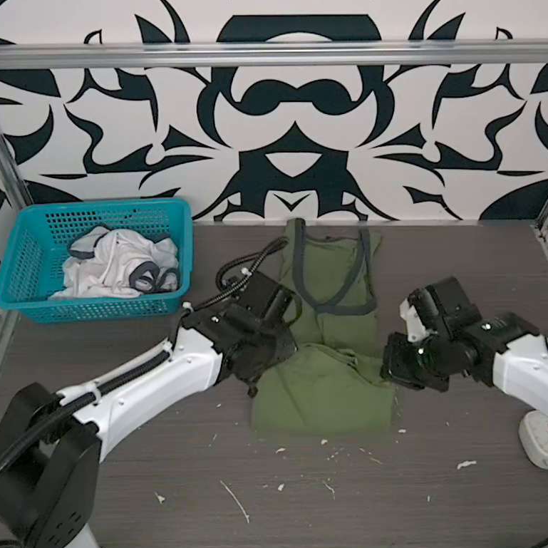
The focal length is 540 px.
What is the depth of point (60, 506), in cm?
45.5
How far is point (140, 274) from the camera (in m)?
0.965
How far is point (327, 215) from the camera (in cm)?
125.9
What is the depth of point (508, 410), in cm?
95.1
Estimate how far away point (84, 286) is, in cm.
99.4
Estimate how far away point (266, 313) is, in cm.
69.0
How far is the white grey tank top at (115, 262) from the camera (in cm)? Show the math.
True size ≈ 13.8 cm
Edges: (115, 225), (115, 299)
Apparent size = 299 - 225 = 74 px
Depth = focal length × true size / apparent size = 540 × 13.8 / 74 = 100.7 cm
